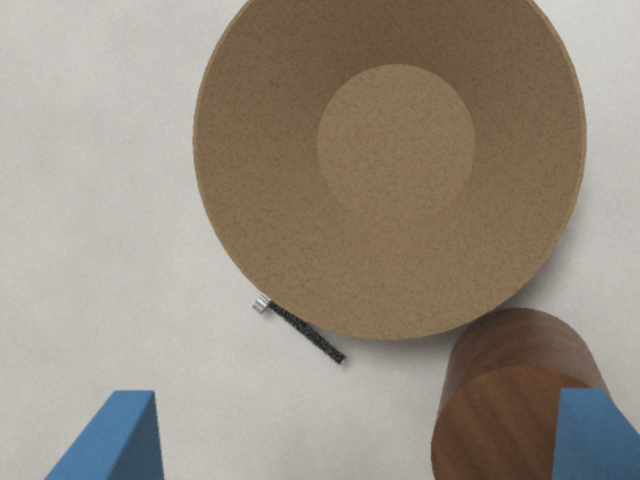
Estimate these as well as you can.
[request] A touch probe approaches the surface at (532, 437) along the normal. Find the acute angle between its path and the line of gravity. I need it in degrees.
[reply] 0
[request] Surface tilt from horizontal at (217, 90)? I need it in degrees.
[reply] 49
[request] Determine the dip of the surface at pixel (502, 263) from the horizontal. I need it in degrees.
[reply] 49
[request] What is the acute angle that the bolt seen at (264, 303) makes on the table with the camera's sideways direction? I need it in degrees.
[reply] 37
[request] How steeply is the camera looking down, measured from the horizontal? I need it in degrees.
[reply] 73
